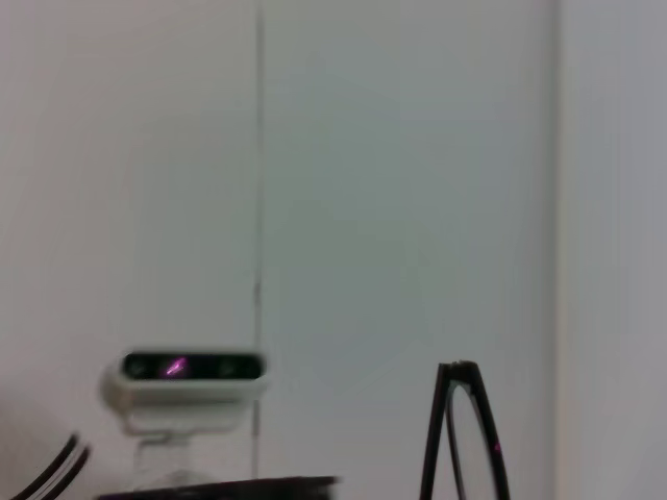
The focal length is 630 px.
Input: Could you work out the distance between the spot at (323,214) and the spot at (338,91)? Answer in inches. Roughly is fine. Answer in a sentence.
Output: The 3D distance between the spot at (323,214) and the spot at (338,91) comes to 5in.
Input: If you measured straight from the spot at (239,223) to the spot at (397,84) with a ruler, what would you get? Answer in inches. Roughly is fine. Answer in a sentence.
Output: distance from the spot at (239,223) to the spot at (397,84) is roughly 8in
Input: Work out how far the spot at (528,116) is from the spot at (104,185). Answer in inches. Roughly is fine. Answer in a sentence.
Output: Taking depth into account, the spot at (528,116) and the spot at (104,185) are 17in apart.
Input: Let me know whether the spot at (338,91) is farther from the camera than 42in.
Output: no
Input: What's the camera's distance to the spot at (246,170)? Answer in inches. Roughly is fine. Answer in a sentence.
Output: The camera is separated from the spot at (246,170) by 24in.
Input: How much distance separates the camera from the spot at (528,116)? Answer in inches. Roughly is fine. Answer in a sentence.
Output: The spot at (528,116) lies at roughly 27in from the camera.
